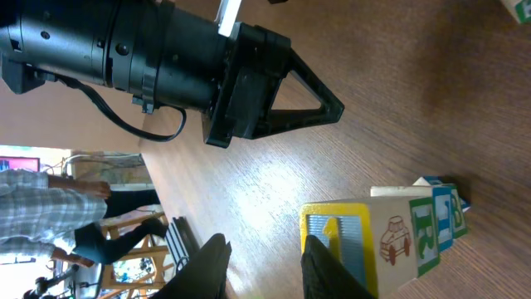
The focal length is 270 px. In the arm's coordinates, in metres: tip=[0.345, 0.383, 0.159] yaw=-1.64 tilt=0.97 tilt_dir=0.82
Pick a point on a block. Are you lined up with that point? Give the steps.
Block: at (440, 192)
Spot straight below the gripper: (428, 212)
Error right in the picture ≈ 0.031 m
Error up in the picture ≈ 0.018 m
Picture right, in the arm's axes = (cos(yaw), sin(yaw)) = (cos(-1.64), sin(-1.64)) = (-0.069, -0.998)
Picture up, in the arm's axes = (-sin(yaw), cos(yaw)) = (0.998, -0.069)
Move = error right × picture right + error up × picture up = 0.031 × (-0.069, -0.998) + 0.018 × (0.998, -0.069) = (0.016, -0.032) m
New position = tip + move = (0.345, 0.383) + (0.016, -0.032) = (0.361, 0.351) m
Length of the move = √(0.016² + (-0.032)²) = 0.036 m
Lined up (within 0.02 m)? 0.036 ≥ 0.02, so no
